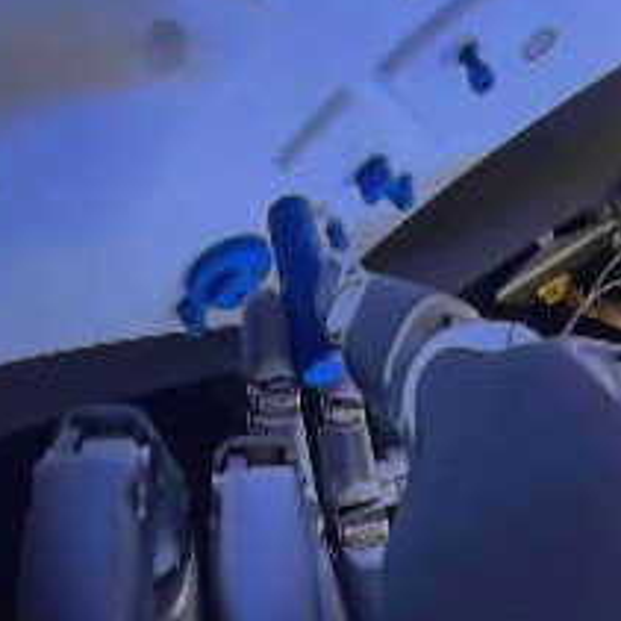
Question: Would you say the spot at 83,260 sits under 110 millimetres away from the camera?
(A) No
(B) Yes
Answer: A

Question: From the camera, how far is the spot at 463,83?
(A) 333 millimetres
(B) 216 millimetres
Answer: B

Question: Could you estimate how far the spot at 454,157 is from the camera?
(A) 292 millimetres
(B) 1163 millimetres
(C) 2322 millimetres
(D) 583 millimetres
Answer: A

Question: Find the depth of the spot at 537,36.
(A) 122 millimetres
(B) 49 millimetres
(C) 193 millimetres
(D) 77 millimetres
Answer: C

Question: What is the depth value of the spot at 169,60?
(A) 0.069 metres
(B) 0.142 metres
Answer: B

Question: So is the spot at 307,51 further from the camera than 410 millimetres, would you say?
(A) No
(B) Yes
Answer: A

